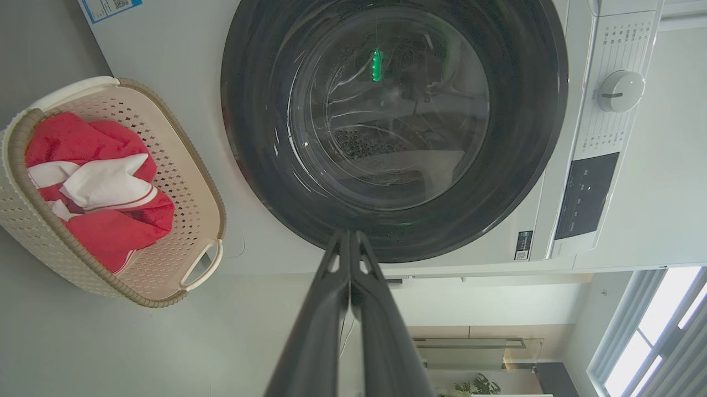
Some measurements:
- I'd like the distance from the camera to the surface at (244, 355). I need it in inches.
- Approximately 28.9 in.
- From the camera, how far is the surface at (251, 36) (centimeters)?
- I'd estimate 34.3 cm.
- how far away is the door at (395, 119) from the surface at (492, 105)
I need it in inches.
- I'd say 5.5 in.
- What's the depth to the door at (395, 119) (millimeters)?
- The camera is 434 mm from the door at (395, 119).
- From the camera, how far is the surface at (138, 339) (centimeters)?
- Close to 44.5 cm.
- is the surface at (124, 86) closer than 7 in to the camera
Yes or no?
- no
